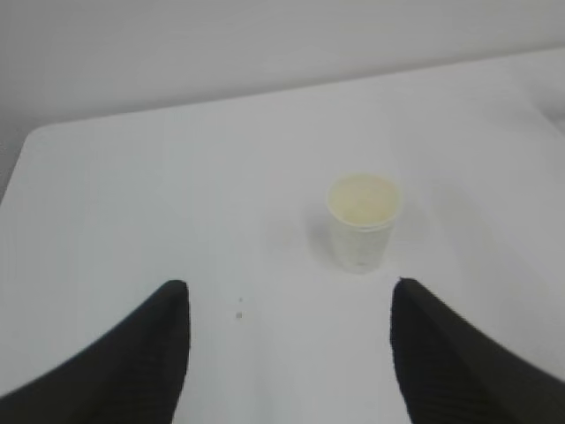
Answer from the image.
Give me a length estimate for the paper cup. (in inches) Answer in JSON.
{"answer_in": 3.8}
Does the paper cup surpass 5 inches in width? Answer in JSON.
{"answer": false}
